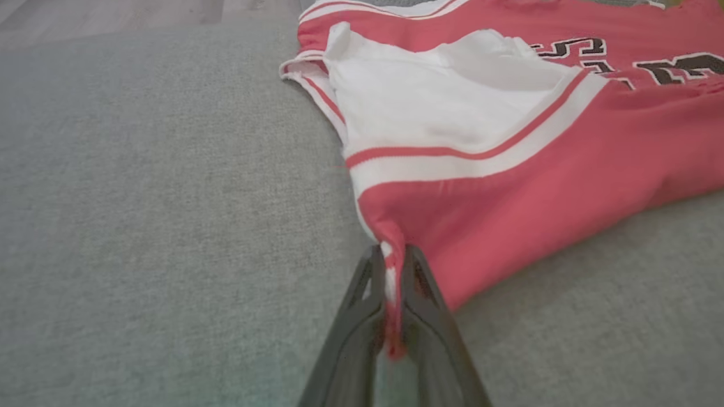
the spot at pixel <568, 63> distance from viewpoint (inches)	8
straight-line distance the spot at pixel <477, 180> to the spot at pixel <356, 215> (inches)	2
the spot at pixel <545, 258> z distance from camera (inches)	5
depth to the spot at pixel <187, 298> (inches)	4
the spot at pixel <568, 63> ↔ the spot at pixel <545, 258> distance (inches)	6
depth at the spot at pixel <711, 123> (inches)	6
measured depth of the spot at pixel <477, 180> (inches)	5
